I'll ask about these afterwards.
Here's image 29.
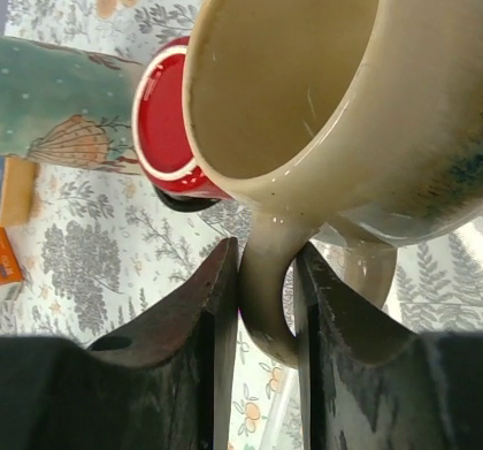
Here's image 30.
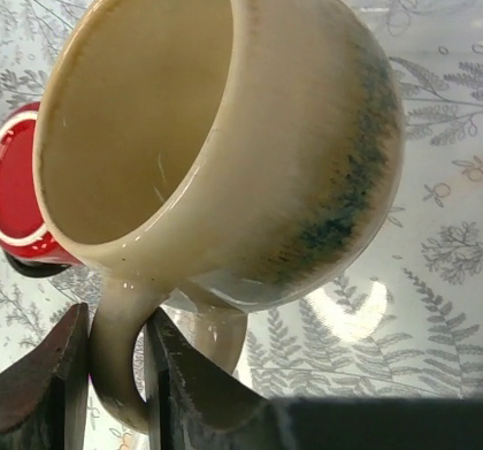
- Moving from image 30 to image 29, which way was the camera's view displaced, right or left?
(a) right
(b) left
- b
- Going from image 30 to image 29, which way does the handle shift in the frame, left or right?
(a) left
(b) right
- b
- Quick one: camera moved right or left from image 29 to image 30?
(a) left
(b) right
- b
